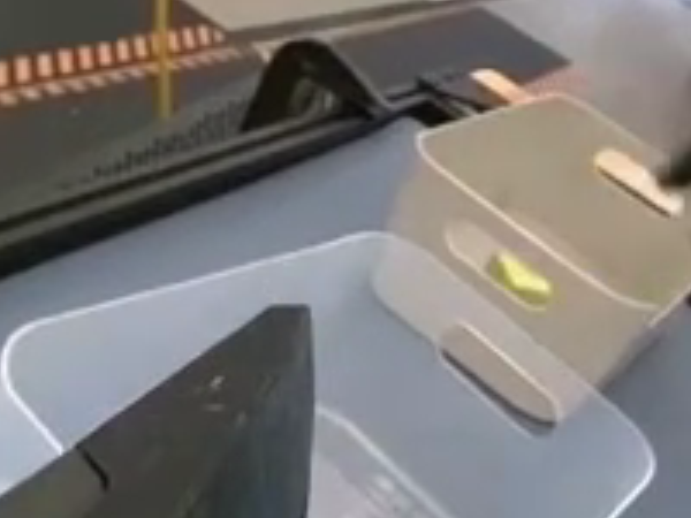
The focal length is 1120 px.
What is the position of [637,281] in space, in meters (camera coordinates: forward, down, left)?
(0.653, 0.013, -0.172)

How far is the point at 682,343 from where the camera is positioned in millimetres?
646

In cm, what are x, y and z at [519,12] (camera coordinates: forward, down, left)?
(393.3, -88.6, -62.7)

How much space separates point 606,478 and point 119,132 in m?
1.947

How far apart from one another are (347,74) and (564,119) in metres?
0.136

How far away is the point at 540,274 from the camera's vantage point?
1.624 ft

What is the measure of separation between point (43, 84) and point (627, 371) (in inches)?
74.23

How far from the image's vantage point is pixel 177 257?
0.513 m

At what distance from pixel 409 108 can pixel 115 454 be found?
2.172 ft

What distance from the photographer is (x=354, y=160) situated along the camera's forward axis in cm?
66.0

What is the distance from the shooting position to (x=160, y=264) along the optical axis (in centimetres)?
50.2

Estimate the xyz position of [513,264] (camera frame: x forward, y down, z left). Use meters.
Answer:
(0.502, 0.002, -0.076)

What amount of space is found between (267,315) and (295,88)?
61.1 centimetres

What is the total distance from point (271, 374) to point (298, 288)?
1.071 ft

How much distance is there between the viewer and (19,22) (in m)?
2.436

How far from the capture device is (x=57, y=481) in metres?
0.072

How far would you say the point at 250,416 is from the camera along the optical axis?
3.24 inches

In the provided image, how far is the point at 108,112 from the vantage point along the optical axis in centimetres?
228.3
